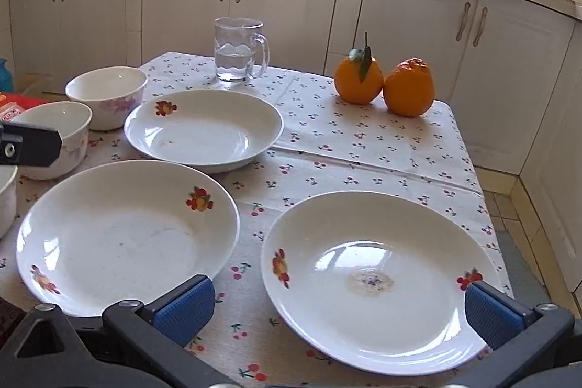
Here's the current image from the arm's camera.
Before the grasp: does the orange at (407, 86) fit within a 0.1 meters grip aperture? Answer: yes
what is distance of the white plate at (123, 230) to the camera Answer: about 0.286 meters
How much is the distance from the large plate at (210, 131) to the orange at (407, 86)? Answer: about 0.296 meters
